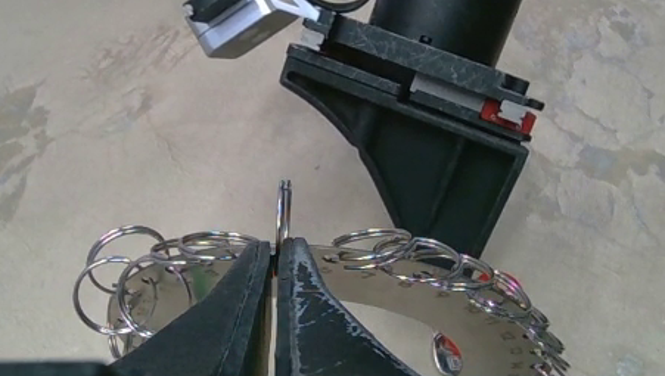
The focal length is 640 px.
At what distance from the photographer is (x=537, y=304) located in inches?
11.61

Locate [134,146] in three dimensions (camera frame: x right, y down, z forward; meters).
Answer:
(-0.118, -0.025, 0.372)

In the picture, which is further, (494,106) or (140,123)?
(140,123)

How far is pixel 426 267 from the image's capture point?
6.41 inches

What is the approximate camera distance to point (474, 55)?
24.1cm

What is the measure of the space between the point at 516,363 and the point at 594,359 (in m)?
0.12

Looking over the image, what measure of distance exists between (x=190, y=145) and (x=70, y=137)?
77 millimetres

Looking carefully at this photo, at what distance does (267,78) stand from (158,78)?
74 mm

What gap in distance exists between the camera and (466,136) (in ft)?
0.79

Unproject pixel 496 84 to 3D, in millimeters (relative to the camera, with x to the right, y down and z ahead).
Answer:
(58, -37, 227)

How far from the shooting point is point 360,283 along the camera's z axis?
6.37 inches

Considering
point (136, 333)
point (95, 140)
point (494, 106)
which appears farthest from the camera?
point (95, 140)

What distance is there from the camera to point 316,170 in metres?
0.35

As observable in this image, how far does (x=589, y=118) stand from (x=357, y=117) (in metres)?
0.18

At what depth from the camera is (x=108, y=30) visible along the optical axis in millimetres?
451

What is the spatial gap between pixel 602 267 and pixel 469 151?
108 millimetres

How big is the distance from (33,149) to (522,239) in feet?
0.93

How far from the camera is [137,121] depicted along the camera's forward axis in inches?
15.21

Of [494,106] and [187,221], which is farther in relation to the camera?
[187,221]

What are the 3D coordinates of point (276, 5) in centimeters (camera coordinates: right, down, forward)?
(-2.4, -7.8, 26.5)

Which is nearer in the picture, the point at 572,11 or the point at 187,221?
the point at 187,221

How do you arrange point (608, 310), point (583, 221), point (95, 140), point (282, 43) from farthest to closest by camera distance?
point (282, 43)
point (95, 140)
point (583, 221)
point (608, 310)

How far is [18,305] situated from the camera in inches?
12.05
